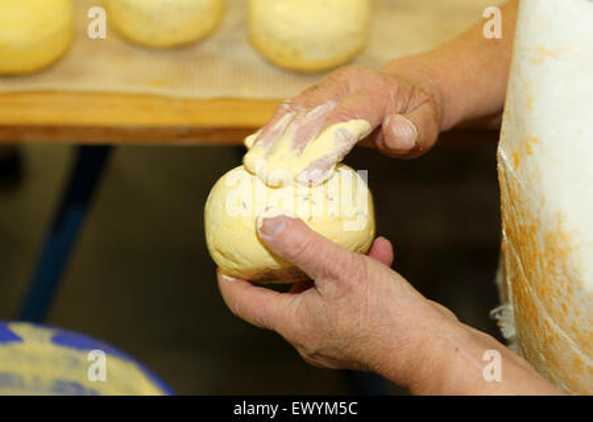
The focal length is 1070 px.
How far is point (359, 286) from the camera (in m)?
0.616
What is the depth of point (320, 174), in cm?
64.8
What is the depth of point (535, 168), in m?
0.634
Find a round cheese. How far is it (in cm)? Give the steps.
Pixel: (297, 201)
Endpoints: (206, 234), (372, 205)
Size in pixels = sqrt((372 - 206)^2 + (234 - 205)^2) = 169 px
True size ≈ 10.5 cm
Depth = focal length * true size / size in pixels = 1070 * 10.5 / 169 = 66.5 cm
